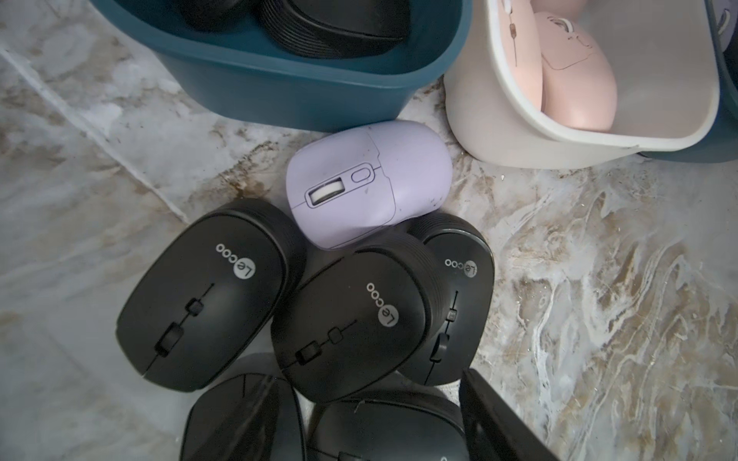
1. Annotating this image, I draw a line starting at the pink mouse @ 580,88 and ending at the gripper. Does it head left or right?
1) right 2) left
2
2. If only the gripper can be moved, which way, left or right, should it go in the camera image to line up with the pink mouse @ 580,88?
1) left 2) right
2
